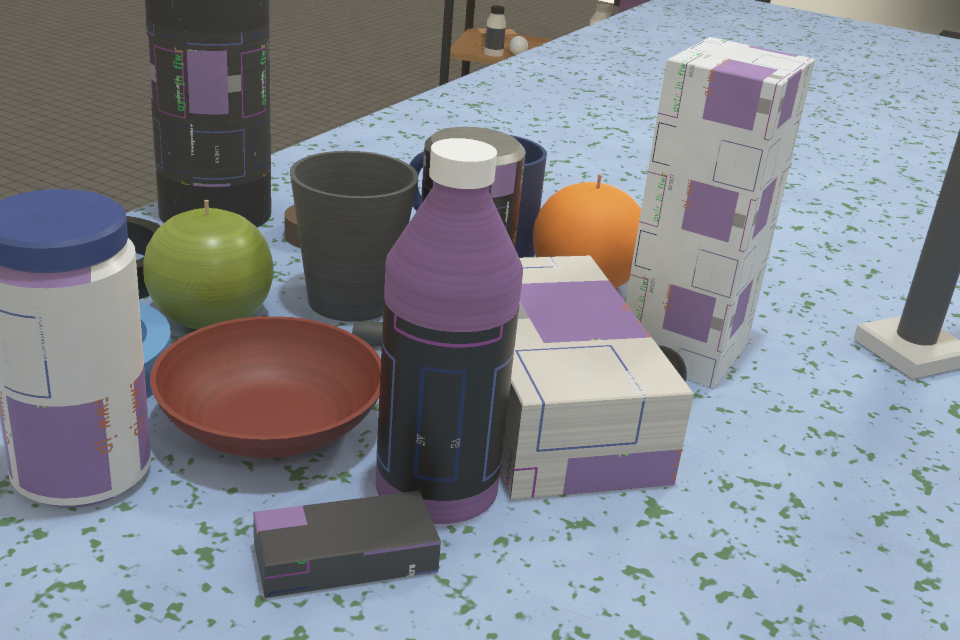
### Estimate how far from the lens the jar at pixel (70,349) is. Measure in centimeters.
Looks like 48.8 centimetres.

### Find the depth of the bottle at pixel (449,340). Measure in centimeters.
About 49.6 centimetres from the camera.

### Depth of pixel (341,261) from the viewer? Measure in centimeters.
About 69.5 centimetres from the camera.

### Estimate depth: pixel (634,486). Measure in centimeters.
Pixel (634,486) sits about 58.7 centimetres away.

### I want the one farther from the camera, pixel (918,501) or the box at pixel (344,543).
Pixel (918,501) is farther.

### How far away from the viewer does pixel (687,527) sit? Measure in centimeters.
Around 56.3 centimetres.

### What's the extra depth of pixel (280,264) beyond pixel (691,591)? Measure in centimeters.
My estimate is 27.0 centimetres.

